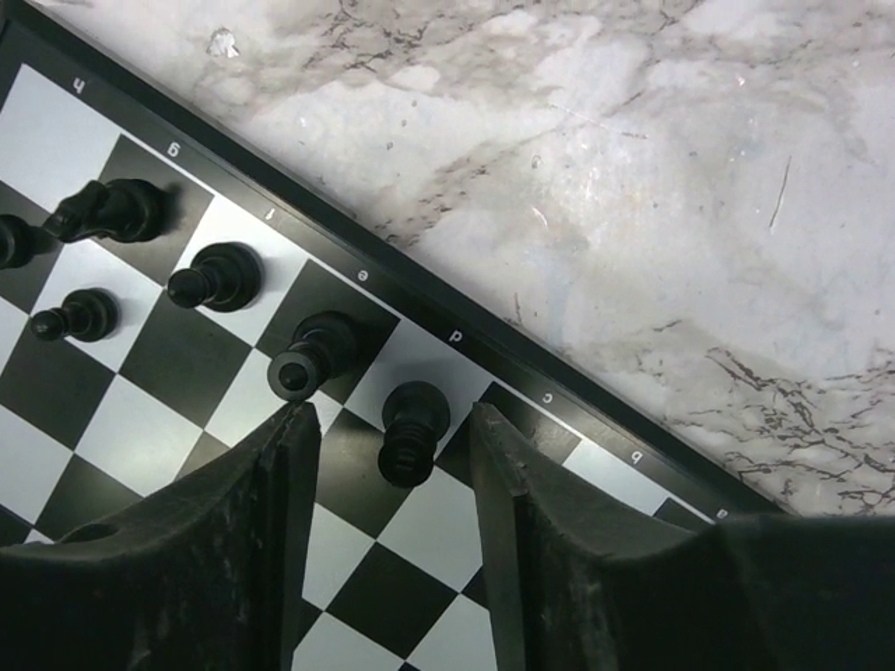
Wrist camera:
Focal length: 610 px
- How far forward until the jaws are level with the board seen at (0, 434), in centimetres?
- 1.9 centimetres
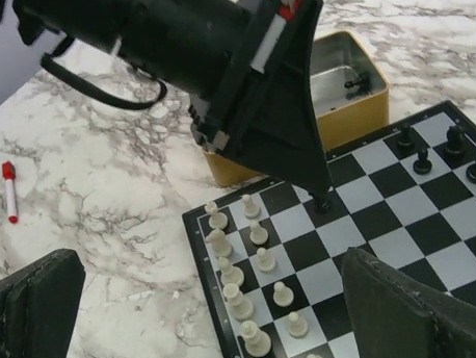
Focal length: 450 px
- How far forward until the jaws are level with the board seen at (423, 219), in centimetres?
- 14.4 centimetres
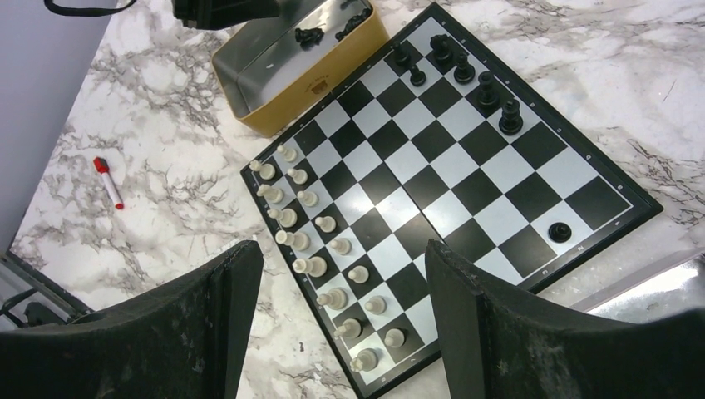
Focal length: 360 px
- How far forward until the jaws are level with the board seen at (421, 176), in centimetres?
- 15.2 centimetres
